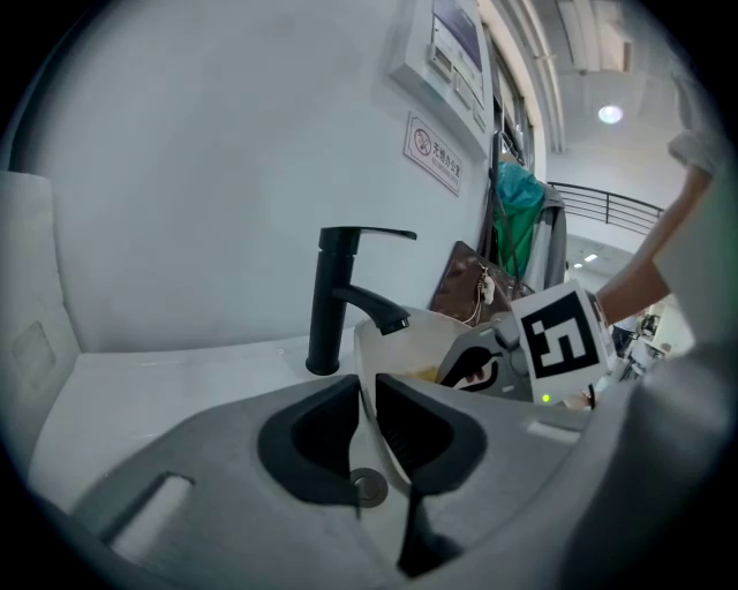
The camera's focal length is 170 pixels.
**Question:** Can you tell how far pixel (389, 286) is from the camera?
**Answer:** 38.7 centimeters

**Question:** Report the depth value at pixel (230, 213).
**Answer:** 17.3 centimeters

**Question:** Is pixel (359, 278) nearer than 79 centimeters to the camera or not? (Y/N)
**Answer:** Y

